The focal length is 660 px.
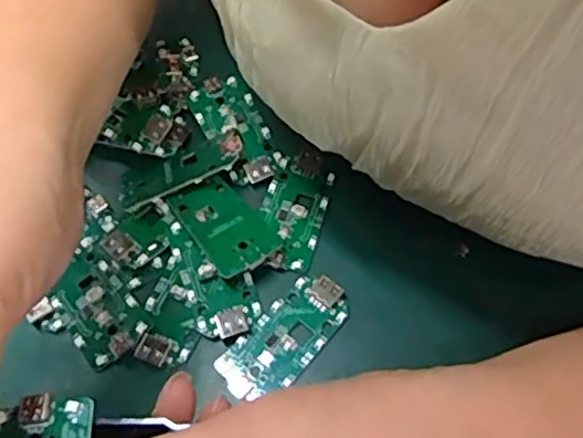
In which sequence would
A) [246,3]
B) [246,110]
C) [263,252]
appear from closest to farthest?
1. [246,3]
2. [263,252]
3. [246,110]

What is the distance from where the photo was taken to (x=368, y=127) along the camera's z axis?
0.218 m

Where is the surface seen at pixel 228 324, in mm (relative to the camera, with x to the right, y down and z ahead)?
(-28, 46, 291)

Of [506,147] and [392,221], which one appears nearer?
[506,147]

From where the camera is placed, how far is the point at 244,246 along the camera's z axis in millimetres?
302

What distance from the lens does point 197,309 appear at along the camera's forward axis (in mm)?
301

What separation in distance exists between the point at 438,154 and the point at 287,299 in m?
0.118

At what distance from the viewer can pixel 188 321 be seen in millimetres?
301

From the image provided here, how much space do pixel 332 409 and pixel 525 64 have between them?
0.104 m

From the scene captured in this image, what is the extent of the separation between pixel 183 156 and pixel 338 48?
158 millimetres

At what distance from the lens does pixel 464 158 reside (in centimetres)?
20.6

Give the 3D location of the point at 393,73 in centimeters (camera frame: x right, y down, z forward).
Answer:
(3.0, -4.3, 19.3)

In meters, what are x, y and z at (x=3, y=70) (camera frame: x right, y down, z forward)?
(-0.095, -0.049, 0.225)

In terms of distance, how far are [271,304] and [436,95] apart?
0.463 feet

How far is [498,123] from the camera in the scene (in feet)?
0.619

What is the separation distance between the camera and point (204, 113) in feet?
1.130

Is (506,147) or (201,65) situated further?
(201,65)

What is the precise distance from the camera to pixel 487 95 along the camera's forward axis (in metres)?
0.183

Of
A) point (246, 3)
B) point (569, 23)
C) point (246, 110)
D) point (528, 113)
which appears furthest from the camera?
point (246, 110)

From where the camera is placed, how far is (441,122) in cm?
19.9

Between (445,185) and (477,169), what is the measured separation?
17 millimetres

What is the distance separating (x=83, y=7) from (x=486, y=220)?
0.570 feet

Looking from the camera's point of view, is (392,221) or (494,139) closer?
(494,139)
